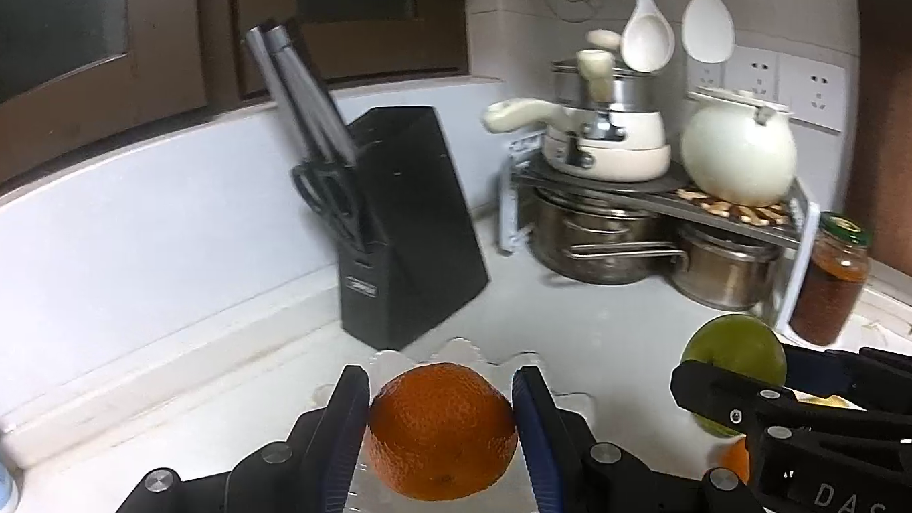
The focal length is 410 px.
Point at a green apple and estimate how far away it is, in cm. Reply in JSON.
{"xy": [740, 343], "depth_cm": 12.2}
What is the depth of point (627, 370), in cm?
36.0
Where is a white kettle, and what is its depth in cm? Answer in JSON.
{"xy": [740, 153], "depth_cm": 34.8}
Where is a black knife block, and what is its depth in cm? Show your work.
Pixel: (420, 268)
Opposite edges: (407, 106), (415, 338)
Size in the image = sqrt((415 - 407)^2 + (338 - 106)^2) = 232 px
True size: about 23.0 cm
Distance = focal length * true size / size in the image = 410 * 23.0 / 232 = 40.6 cm
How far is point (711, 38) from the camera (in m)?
0.351
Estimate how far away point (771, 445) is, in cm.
6.7
